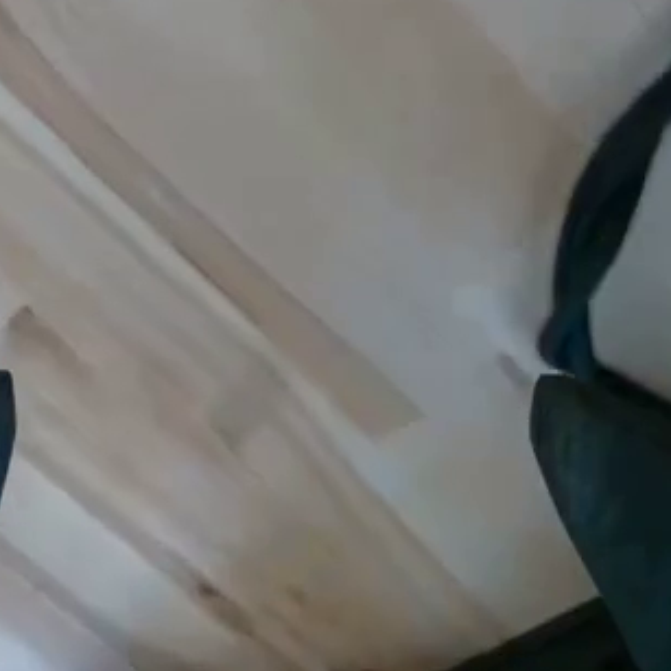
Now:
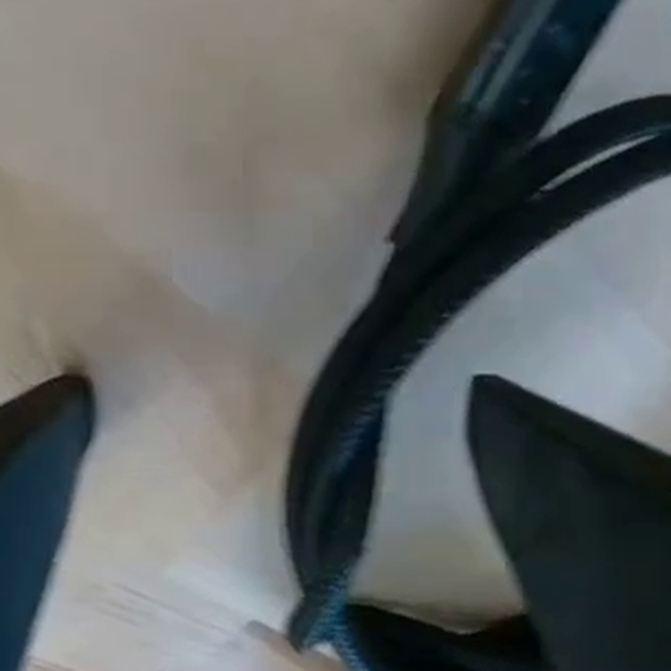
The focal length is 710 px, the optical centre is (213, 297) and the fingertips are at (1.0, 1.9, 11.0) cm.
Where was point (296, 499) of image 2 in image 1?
[567, 235]
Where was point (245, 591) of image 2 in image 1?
[504, 327]
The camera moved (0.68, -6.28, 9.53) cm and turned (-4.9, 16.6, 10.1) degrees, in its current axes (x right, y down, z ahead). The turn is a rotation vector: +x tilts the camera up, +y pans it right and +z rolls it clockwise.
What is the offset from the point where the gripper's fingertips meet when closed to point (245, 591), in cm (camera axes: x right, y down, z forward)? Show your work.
In image 1: (504, 327)
Lens distortion: small
Corrected for the turn = (504, 327) rotated by (4.9, -16.6, -10.1) degrees = (281, 236)
Shift in y = 236 - 591 = -355 px
Pixels from centre = 236 - 297 = -61 px
Depth = (focal length * move down - pixels from centre * move ahead) / shift = (710 * (-6.28) - (-61) * 9.53) / (-355) = (-4458.8 - (-581.33)) / (-355) = -3877.47 / (-355) = 10.9 cm
Right of the camera = (x - centre x) * depth / focal length = (245 - 213) * 10.9 / 710 = 0.5 cm
Down from the camera = (y - centre y) * depth / focal length = (591 - 297) * 10.9 / 710 = 4.5 cm
Offset = (right, down, depth) - fingertips = (0.5, 4.5, 10.9) - (1.0, 1.9, 11.0) = (-0.5, 2.6, -0.1) cm
Between the fingers? no
